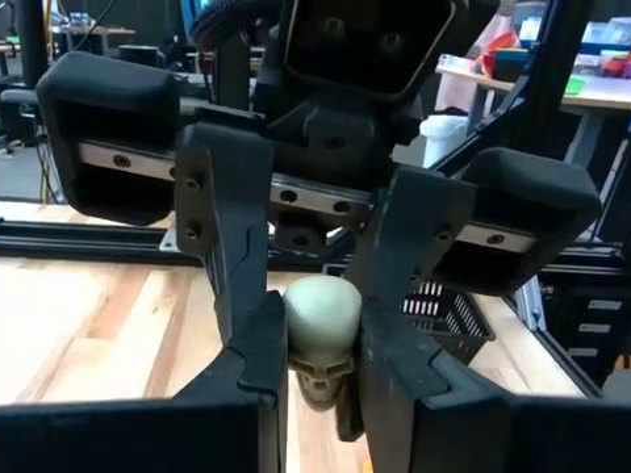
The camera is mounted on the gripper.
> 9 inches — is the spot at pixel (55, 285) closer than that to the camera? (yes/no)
no
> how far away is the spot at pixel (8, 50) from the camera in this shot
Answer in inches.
It's 143.1 inches away.
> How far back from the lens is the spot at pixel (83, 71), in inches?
Around 5.0 inches.
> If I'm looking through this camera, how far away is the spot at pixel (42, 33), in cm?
79.1 centimetres, roughly.
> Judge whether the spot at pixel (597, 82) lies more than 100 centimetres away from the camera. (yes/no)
yes
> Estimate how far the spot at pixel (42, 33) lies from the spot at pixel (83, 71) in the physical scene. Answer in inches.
~34.7 inches
